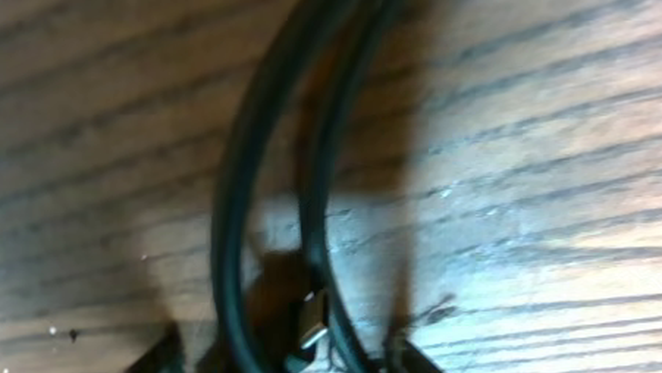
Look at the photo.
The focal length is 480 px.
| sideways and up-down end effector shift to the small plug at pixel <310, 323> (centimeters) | 0.5 right, then 1.4 up |
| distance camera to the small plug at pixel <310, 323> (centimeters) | 8.4 |
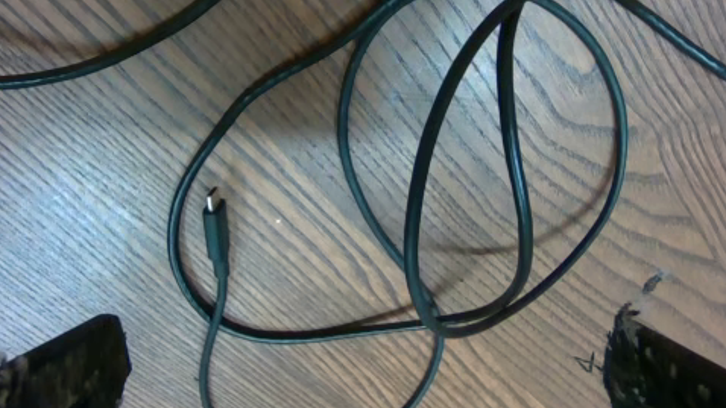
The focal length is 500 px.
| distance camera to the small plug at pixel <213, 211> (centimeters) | 19.8 |
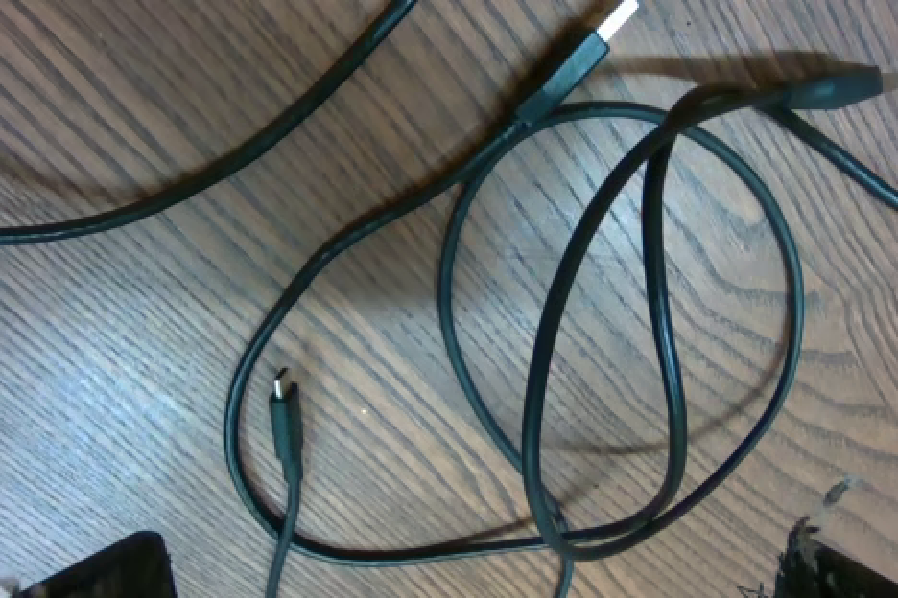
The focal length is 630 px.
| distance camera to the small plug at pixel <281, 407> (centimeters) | 20.0 |
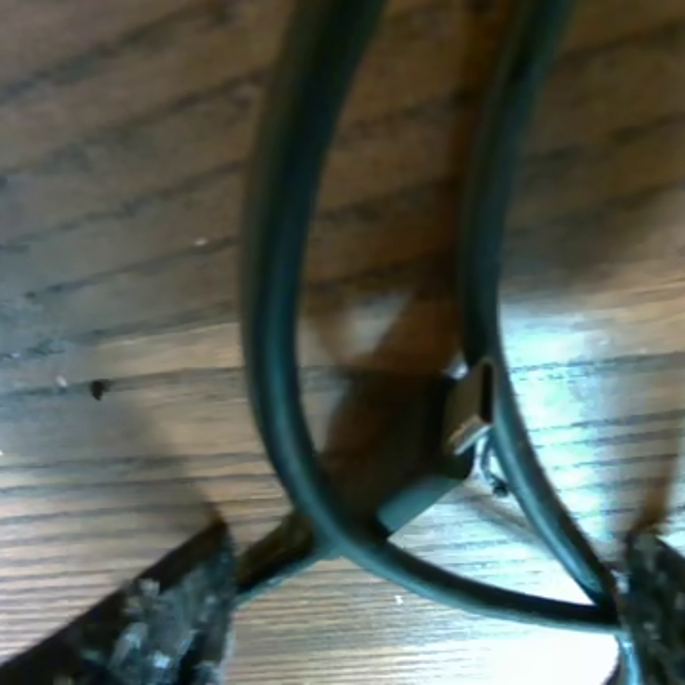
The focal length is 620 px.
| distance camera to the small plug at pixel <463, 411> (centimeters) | 7.0 |
